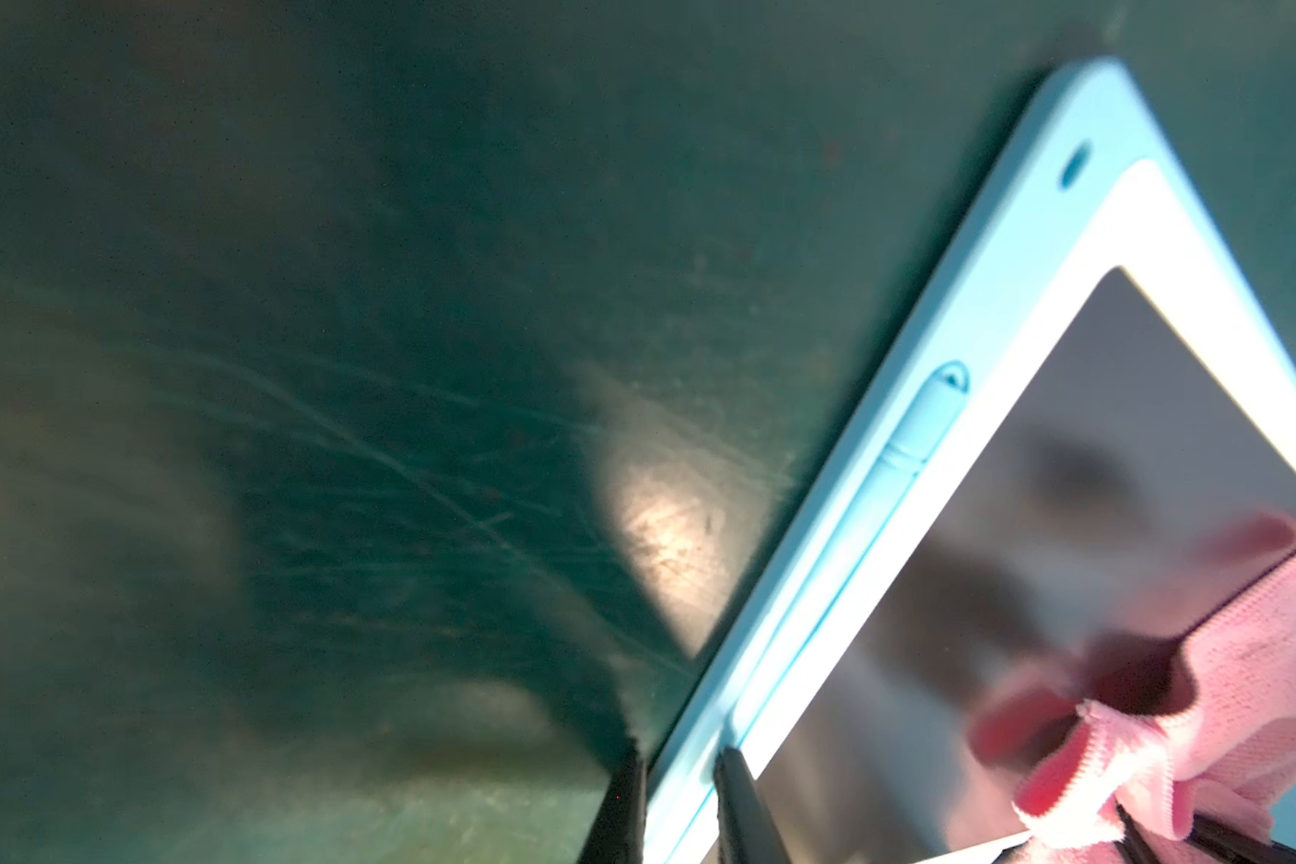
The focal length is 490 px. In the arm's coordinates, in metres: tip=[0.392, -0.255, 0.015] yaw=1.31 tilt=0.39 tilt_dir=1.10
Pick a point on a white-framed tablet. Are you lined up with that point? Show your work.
White-framed tablet: pixel (1085, 212)
Spot straight below the gripper: (685, 723)
Offset right in the picture: about 0.053 m
Offset up in the picture: about 0.085 m
Picture right, in the arm's axes = (cos(yaw), sin(yaw)) = (cos(1.31), sin(1.31)) = (0.258, 0.966)
Picture up, in the arm's axes = (-sin(yaw), cos(yaw)) = (-0.966, 0.258)
Move = offset right * picture right + offset up * picture up = 0.053 * (0.258, 0.966) + 0.085 * (-0.966, 0.258) = (-0.068, 0.073) m
Target = tip + move = (0.392, -0.255) + (-0.068, 0.073) = (0.324, -0.182) m
Distance to move = sqrt((-0.068)^2 + 0.073^2) = 0.100 m
Lined up (within 0.02 m)? 0.100 >= 0.02, so no
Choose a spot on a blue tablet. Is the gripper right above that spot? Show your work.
Blue tablet: pixel (1085, 415)
Spot straight below the gripper: (685, 723)
Offset right in the picture: about 0.071 m
Offset up in the picture: about 0.053 m
Picture right, in the arm's axes = (cos(yaw), sin(yaw)) = (cos(1.31), sin(1.31)) = (0.258, 0.966)
Picture up, in the arm's axes = (-sin(yaw), cos(yaw)) = (-0.966, 0.258)
Move = offset right * picture right + offset up * picture up = 0.071 * (0.258, 0.966) + 0.053 * (-0.966, 0.258) = (-0.033, 0.082) m
Target = tip + move = (0.392, -0.255) + (-0.033, 0.082) = (0.359, -0.173) m
Distance to move = sqrt((-0.033)^2 + 0.082^2) = 0.088 m
Lined up (within 0.02 m)? 0.088 >= 0.02, so no
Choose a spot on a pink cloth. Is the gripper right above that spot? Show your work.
Pink cloth: pixel (1232, 730)
Spot straight below the gripper: (685, 723)
Offset right in the picture: about 0.222 m
Offset up in the picture: about -0.099 m
Picture right, in the arm's axes = (cos(yaw), sin(yaw)) = (cos(1.31), sin(1.31)) = (0.258, 0.966)
Picture up, in the arm's axes = (-sin(yaw), cos(yaw)) = (-0.966, 0.258)
Move = offset right * picture right + offset up * picture up = 0.222 * (0.258, 0.966) + (-0.099) * (-0.966, 0.258) = (0.153, 0.189) m
Target = tip + move = (0.392, -0.255) + (0.153, 0.189) = (0.545, -0.066) m
Distance to move = sqrt(0.153^2 + 0.189^2) = 0.243 m
Lined up (within 0.02 m)? 0.243 >= 0.02, so no
